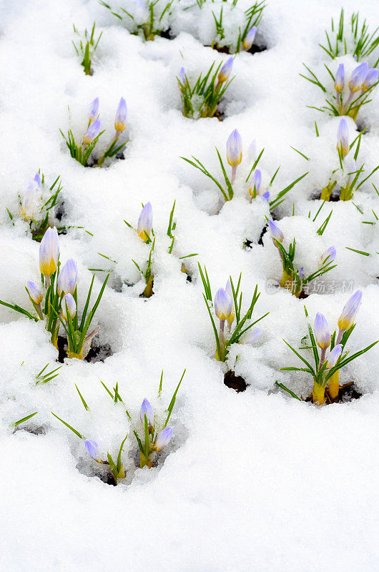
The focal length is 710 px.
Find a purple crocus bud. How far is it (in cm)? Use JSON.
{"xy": [342, 138], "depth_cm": 68.5}
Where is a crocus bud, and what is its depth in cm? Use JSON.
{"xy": [49, 252], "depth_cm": 54.0}
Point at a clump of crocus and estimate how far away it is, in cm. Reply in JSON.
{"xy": [330, 352], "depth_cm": 57.2}
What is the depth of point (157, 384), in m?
0.559
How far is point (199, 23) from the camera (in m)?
0.877
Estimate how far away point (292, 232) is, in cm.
64.8
